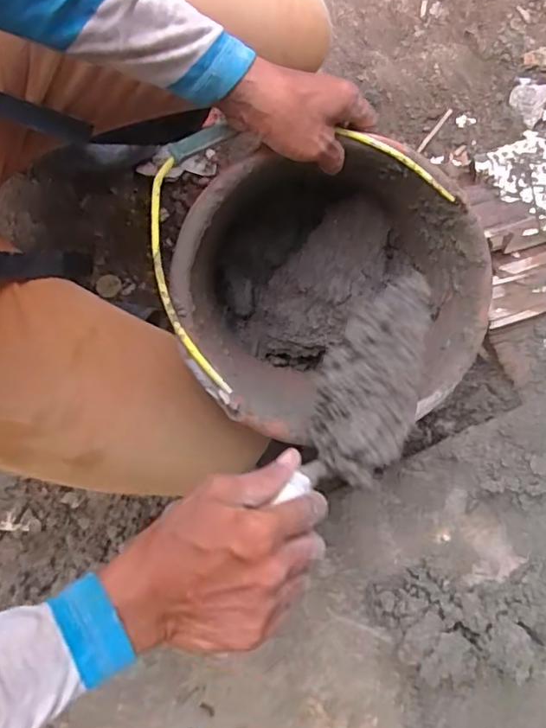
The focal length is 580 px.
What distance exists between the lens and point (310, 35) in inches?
20.42

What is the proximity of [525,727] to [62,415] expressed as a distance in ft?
1.684

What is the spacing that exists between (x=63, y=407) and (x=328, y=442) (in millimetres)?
227

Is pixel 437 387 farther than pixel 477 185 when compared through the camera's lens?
No

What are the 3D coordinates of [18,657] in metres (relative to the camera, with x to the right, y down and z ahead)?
(-0.138, 0.160, 0.383)

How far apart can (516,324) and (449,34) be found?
44.8 cm

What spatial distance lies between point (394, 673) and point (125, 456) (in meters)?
0.335

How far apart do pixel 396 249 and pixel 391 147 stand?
17.5 cm

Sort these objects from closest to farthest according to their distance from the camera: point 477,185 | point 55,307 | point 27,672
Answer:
point 27,672 → point 55,307 → point 477,185

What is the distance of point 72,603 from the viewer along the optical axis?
40.4 centimetres

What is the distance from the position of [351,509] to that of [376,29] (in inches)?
25.39

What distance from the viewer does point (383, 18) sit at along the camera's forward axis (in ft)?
2.504

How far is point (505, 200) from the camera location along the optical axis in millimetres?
686

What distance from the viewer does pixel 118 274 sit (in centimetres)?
78.4

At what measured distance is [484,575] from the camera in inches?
23.74

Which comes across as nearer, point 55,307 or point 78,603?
point 78,603

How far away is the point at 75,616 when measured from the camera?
1.326ft

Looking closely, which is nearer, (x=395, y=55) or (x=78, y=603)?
(x=78, y=603)

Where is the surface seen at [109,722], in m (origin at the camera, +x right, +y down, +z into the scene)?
(-0.145, 0.328, 0.636)

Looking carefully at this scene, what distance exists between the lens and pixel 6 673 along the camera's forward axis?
1.240 ft

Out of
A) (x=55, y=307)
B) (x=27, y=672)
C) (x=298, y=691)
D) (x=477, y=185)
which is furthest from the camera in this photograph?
(x=477, y=185)

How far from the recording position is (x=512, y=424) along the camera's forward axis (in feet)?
1.982

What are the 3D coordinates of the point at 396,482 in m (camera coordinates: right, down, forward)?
(0.131, 0.119, 0.616)
